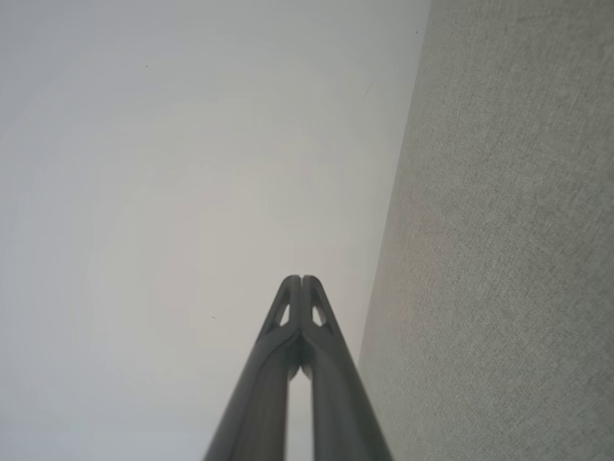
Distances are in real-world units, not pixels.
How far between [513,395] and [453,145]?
0.180 metres

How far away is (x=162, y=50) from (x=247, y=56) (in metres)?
0.102

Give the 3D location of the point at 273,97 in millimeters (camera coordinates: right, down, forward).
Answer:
(-43, -171, 399)

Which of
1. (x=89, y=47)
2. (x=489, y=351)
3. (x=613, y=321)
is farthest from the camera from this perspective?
(x=89, y=47)

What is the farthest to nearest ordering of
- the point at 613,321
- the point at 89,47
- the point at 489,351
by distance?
the point at 89,47 → the point at 489,351 → the point at 613,321

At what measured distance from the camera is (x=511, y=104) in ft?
0.606

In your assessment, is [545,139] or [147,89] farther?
[147,89]

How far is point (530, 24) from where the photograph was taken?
16.9 cm

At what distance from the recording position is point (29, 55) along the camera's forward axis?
353 mm

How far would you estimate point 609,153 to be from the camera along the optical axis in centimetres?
12.8

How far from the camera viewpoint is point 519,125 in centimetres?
17.8

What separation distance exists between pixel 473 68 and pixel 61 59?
444 millimetres

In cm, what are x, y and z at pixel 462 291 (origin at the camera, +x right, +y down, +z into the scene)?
(11.5, 4.5, 23.6)

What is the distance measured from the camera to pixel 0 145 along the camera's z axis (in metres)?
0.383

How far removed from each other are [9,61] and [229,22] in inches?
10.85

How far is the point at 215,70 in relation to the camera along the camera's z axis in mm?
378

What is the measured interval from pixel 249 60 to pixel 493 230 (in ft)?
1.087

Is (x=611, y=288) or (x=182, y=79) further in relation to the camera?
(x=182, y=79)

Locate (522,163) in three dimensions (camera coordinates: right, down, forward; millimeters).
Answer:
(120, -37, 176)

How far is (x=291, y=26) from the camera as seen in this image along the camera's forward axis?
0.374m

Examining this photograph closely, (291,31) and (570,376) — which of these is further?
(291,31)

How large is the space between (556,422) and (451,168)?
178mm

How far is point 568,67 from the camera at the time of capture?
0.477 feet
